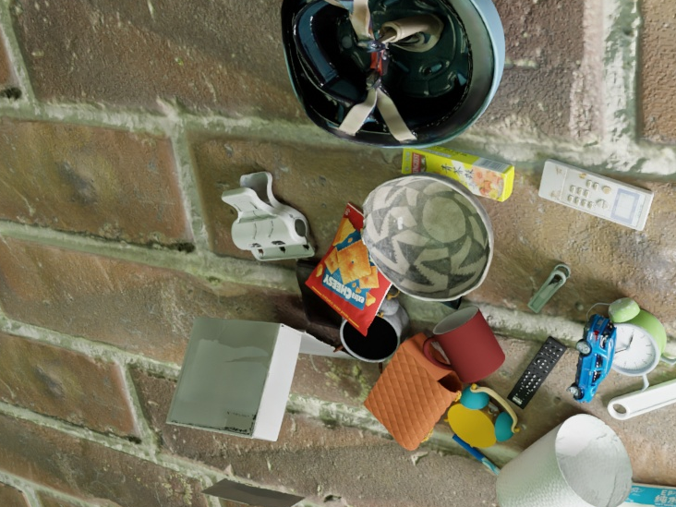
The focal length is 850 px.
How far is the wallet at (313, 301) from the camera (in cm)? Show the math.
Endpoints: (300, 259), (329, 328)
Physical span ≈ 11.5 cm
Span in pixels = √((329 - 300)² + (328 - 259)²) = 75 px
Distance from the camera = focal length × physical span / span in pixels = 850 × 11.5 / 75 = 130.3 cm
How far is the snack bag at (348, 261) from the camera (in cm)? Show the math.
Endpoints: (361, 212), (316, 295)
Physical span ≈ 13.6 cm
Span in pixels = √((361 - 316)² + (295 - 212)²) = 94 px
Distance from the camera = focal length × physical span / span in pixels = 850 × 13.6 / 94 = 123.0 cm
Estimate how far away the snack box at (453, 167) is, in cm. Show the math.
Endpoints: (402, 155), (513, 185)
Physical span ≈ 14.8 cm
Span in pixels = √((513 - 402)² + (185 - 155)²) = 115 px
Distance from the camera = focal length × physical span / span in pixels = 850 × 14.8 / 115 = 109.4 cm
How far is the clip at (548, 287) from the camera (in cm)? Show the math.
Endpoints: (567, 264), (532, 311)
Physical span ≈ 7.6 cm
Span in pixels = √((567 - 532)² + (311 - 264)²) = 59 px
Distance from the camera = focal length × physical span / span in pixels = 850 × 7.6 / 59 = 109.5 cm
